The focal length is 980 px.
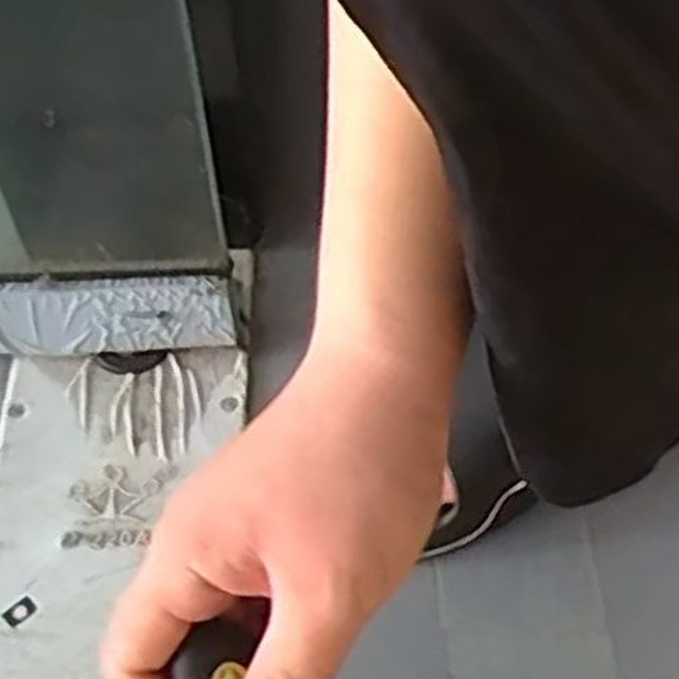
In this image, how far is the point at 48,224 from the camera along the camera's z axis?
21.41 inches

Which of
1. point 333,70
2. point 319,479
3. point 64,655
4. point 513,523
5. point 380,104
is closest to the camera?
point 319,479

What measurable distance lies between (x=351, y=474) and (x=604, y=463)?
0.481 feet

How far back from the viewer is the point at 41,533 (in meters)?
0.475

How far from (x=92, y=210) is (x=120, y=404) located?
0.373ft

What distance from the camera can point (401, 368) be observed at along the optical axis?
0.970ft

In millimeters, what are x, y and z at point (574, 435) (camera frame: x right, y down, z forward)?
(89, 36, 365)

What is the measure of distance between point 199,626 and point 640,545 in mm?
257

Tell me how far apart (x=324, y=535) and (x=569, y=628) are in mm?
217

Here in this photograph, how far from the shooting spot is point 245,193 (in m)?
0.563

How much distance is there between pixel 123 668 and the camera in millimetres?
292

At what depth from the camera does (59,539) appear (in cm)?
47.0

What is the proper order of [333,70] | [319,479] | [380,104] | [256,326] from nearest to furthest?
1. [319,479]
2. [380,104]
3. [333,70]
4. [256,326]

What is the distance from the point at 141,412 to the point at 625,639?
0.264 meters

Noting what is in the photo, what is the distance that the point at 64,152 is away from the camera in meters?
0.518

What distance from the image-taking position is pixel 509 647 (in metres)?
0.443

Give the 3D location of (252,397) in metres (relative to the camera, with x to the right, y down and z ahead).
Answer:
(-0.047, 0.031, 0.528)

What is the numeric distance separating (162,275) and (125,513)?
0.119 metres

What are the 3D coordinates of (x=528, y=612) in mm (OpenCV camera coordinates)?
(89, 129, 453)

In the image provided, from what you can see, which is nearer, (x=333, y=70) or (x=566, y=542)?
(x=333, y=70)

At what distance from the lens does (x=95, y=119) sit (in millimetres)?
510

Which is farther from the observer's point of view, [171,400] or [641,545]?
[171,400]

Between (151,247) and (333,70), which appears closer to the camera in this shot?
(333,70)
